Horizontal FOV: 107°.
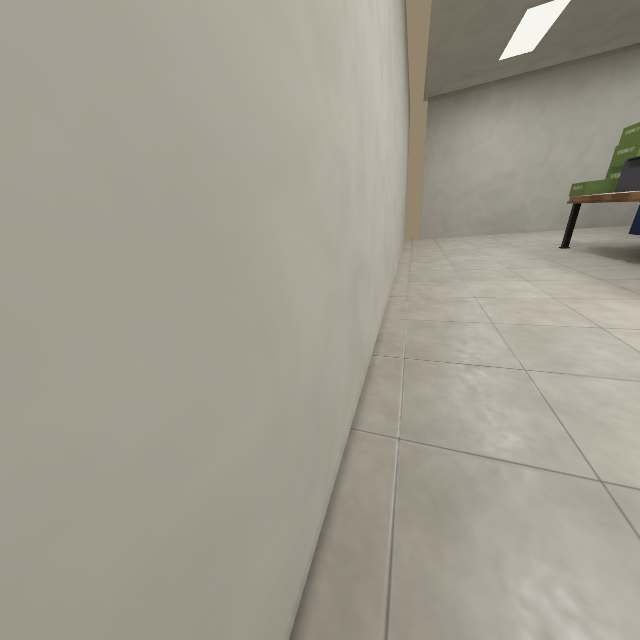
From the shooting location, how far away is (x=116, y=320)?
185 millimetres

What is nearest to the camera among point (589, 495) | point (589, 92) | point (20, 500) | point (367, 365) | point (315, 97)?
point (20, 500)

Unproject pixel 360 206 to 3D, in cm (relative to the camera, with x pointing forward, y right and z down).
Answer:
(100.5, 17.2, -48.2)

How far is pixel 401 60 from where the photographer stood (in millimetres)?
2693

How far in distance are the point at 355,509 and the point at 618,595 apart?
59.6cm

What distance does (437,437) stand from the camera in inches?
36.95

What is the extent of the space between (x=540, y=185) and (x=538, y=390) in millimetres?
6984

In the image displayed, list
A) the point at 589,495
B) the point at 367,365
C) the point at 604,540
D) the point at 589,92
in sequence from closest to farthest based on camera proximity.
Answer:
the point at 604,540, the point at 589,495, the point at 367,365, the point at 589,92

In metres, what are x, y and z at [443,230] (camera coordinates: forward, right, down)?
(6.548, 3.417, -2.476)

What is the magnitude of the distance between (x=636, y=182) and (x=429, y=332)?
3.655 m

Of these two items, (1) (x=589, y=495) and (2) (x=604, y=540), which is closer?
(2) (x=604, y=540)

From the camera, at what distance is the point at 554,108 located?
16.396 ft

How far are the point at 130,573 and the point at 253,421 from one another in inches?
7.09

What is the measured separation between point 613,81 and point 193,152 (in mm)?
8558

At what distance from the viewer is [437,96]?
18.124 feet

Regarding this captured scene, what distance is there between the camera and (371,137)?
116.9cm

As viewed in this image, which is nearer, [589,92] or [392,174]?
[392,174]

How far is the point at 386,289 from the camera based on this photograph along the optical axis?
2.271 metres

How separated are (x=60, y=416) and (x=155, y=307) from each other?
0.318 feet

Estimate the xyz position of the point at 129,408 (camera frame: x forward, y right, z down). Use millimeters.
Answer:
(197, -159, 74)

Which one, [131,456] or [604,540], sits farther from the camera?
[604,540]

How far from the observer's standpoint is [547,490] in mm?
732

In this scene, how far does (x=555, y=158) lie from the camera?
5282mm
